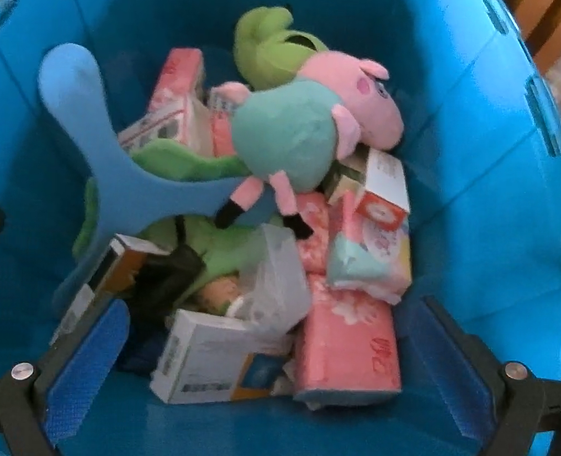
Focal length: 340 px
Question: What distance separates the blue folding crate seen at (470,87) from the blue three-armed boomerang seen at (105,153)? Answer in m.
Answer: ~0.295 m

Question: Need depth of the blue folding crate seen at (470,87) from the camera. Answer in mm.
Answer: ~227 mm

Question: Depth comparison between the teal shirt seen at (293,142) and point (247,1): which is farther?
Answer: Point (247,1)

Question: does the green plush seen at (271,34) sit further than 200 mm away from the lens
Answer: Yes

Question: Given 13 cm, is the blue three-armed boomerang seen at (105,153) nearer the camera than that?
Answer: No

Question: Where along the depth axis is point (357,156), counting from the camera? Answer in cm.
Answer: ~32.5 cm

